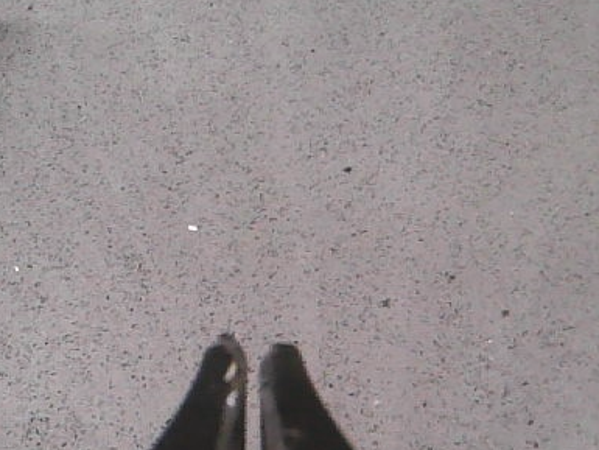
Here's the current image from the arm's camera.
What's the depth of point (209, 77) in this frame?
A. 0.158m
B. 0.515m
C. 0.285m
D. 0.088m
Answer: B. 0.515m
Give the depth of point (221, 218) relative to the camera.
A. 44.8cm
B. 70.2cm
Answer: A. 44.8cm
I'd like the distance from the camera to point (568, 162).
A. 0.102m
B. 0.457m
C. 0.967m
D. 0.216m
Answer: B. 0.457m
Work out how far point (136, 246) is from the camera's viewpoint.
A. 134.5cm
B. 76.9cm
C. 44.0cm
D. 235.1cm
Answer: C. 44.0cm
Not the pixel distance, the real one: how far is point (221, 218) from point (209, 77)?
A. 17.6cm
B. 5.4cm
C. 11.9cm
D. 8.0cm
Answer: C. 11.9cm
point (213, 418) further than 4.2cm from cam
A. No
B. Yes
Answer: B. Yes
